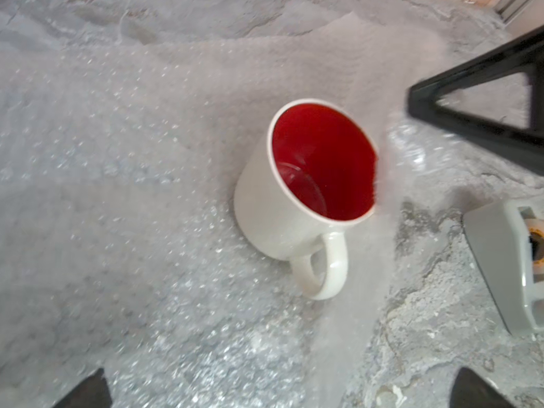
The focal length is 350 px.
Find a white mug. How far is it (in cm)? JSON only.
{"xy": [263, 204], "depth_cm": 22.4}
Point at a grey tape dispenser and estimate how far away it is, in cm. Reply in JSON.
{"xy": [512, 267], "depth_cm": 31.2}
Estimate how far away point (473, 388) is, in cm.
8.3
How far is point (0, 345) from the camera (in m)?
0.181
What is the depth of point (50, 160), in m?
0.228
